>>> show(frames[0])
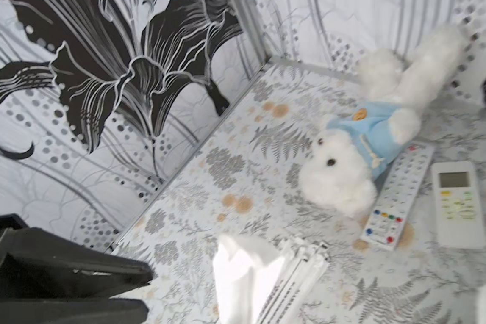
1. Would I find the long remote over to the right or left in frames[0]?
right
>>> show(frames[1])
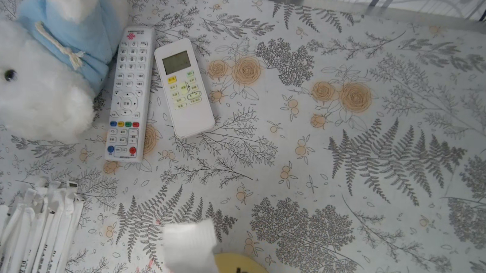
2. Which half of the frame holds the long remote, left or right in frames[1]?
left
